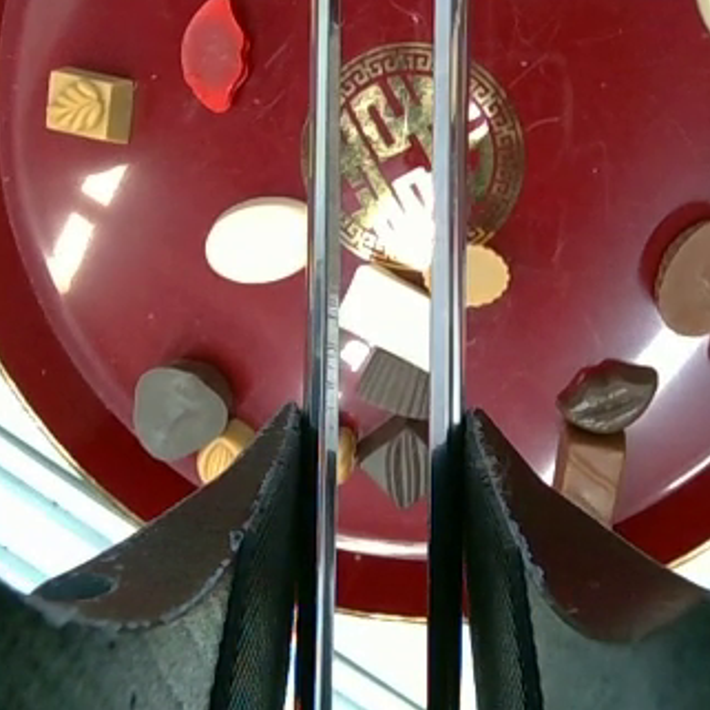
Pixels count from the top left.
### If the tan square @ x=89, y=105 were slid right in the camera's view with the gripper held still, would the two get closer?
yes

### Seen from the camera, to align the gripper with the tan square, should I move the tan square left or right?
right

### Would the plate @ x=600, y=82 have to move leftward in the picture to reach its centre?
yes

